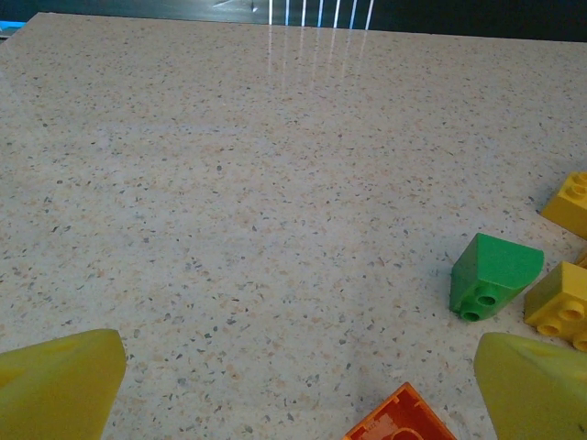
lateral correction for the small green plastic brick at (x=493, y=269) (centimetres): 9 to the right
end effector approach offset of the small green plastic brick at (x=493, y=269) (centimetres): 7
